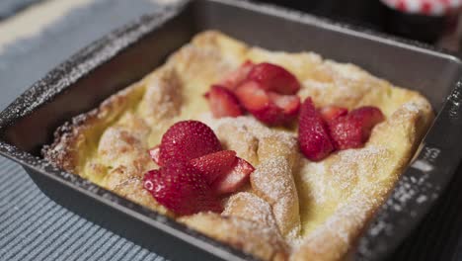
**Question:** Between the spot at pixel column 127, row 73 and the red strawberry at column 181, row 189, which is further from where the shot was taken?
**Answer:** spot at pixel column 127, row 73

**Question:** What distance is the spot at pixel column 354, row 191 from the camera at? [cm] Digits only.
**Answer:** 46.8

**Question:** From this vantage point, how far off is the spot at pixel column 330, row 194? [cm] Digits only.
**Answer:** 46.9

